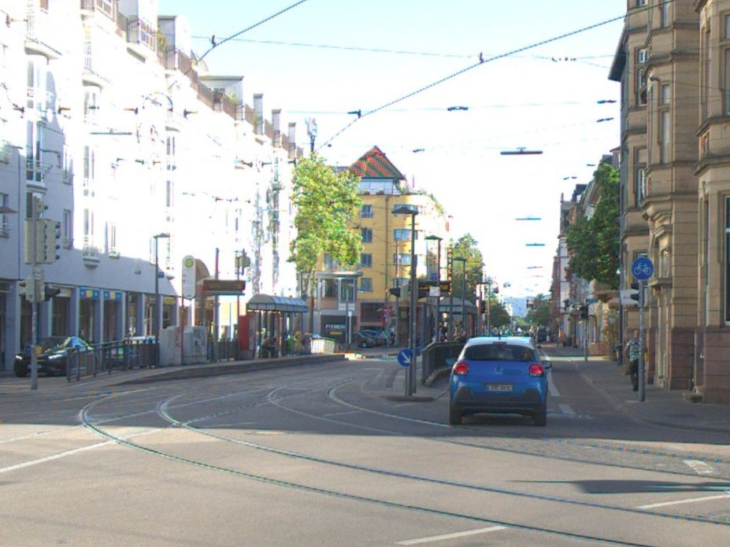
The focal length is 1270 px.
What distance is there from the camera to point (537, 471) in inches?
589

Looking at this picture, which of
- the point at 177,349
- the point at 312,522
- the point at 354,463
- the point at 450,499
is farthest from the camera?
the point at 177,349

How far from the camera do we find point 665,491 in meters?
13.1

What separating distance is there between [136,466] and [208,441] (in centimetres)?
277

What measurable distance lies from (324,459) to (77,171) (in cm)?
4536

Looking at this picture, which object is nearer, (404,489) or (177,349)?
(404,489)

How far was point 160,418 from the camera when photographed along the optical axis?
23.0 meters

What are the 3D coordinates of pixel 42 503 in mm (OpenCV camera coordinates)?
(-3127, 2146, 12769)

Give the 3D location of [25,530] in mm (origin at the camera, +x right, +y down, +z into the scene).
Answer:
(-2864, 2088, 11156)

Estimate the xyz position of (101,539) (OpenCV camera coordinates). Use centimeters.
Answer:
(-213, 208, 1064)

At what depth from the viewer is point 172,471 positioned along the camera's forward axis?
15.4 meters

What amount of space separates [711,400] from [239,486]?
1735cm

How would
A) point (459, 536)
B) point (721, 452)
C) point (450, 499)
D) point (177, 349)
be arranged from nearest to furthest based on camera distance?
1. point (459, 536)
2. point (450, 499)
3. point (721, 452)
4. point (177, 349)

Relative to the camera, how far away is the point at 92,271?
6123cm

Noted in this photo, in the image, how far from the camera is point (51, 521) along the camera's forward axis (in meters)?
11.6

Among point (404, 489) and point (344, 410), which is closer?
point (404, 489)

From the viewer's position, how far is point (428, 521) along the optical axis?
37.6 ft

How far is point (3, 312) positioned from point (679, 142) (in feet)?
111

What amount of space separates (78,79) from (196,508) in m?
50.0

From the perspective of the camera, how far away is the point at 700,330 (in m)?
30.8

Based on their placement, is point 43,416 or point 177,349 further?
point 177,349

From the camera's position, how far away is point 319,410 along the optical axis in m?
25.4

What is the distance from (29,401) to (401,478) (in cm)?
1571
